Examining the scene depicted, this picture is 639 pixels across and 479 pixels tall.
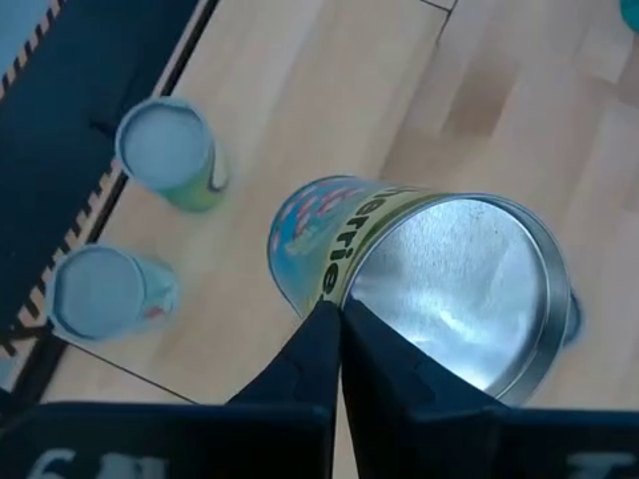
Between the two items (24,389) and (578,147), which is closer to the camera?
(24,389)

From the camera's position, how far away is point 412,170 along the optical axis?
42.3 centimetres

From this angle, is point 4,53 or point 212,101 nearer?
point 212,101

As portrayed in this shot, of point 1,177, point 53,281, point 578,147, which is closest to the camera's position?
point 53,281

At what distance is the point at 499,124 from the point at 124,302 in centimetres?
37.6

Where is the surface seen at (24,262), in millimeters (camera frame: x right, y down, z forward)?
(-866, 69, 1208)

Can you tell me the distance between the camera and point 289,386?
6.3 centimetres

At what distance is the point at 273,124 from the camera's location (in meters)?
0.378

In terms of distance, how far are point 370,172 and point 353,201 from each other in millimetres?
244

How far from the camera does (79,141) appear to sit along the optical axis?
1.265 m

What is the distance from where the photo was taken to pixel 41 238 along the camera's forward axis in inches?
48.01

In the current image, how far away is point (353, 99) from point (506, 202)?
0.293 m

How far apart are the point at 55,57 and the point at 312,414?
1.626 metres

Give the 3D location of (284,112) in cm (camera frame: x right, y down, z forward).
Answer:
(-3.2, -11.2, 38.0)

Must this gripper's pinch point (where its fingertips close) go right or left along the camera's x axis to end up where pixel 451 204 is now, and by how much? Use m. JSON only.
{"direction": "right", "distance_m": 0.031}

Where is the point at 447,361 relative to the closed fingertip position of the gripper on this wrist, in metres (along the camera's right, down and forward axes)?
(0.033, 0.015, 0.015)

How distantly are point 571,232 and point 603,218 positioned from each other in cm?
3.4

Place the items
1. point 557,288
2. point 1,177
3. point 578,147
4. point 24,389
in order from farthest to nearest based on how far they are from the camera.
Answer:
point 1,177
point 578,147
point 24,389
point 557,288

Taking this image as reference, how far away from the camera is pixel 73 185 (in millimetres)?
1245

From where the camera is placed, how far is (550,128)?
434 mm

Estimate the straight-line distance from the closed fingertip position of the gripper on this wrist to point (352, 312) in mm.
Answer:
13

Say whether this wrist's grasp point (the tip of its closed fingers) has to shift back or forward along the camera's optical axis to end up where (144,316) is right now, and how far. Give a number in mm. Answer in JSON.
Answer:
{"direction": "forward", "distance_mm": 177}

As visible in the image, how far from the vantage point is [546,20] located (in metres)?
0.450

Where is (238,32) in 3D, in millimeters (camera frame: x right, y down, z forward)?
(-74, -188, 389)

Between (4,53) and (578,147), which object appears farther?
(4,53)

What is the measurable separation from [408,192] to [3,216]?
1.466m

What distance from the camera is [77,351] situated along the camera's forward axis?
352 mm
